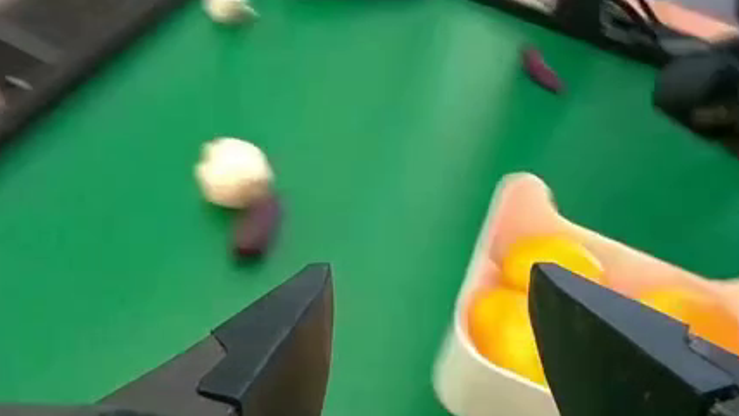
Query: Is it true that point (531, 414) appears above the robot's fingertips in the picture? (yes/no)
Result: No
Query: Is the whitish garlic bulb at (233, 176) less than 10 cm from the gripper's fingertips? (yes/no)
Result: No
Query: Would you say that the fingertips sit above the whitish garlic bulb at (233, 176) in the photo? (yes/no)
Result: No
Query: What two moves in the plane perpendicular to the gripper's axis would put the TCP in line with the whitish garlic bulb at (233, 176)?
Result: 10.8 cm left / 5.5 cm down
